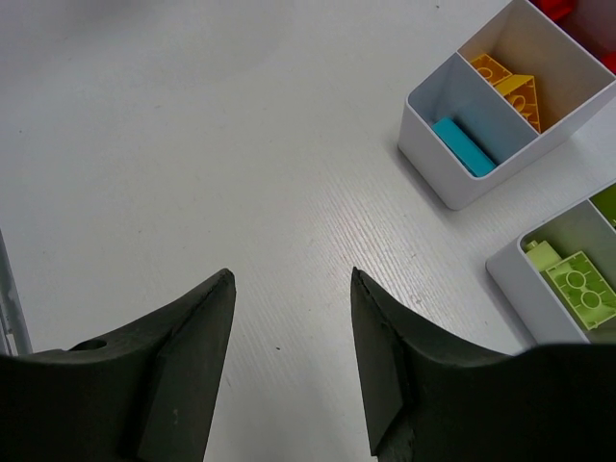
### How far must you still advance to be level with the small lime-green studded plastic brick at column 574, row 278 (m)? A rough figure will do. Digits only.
0.07

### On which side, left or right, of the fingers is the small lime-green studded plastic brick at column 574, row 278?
right

